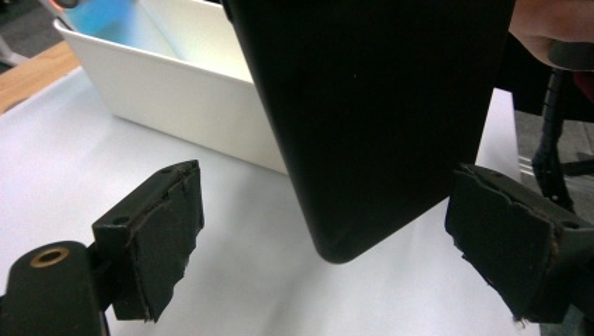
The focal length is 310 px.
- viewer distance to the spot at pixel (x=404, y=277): 22.4 cm.
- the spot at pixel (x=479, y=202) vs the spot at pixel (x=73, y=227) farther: The spot at pixel (x=73, y=227).
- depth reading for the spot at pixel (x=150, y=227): 6.8 cm.
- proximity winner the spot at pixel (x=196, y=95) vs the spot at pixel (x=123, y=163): The spot at pixel (x=196, y=95).
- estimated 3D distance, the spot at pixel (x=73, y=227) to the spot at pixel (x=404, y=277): 25.2 cm.
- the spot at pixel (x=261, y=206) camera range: 25.4 cm.
